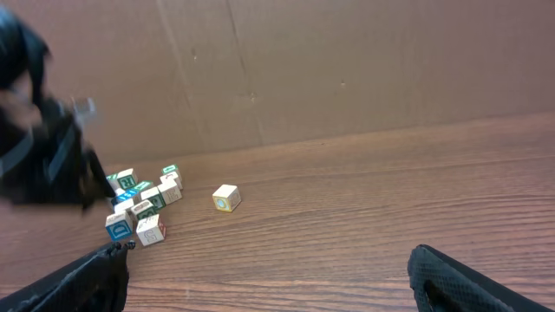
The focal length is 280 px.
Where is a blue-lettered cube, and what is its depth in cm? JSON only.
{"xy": [118, 220], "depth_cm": 43.1}
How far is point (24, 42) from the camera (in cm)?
25.3
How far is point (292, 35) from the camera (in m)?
0.538
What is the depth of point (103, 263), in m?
0.077
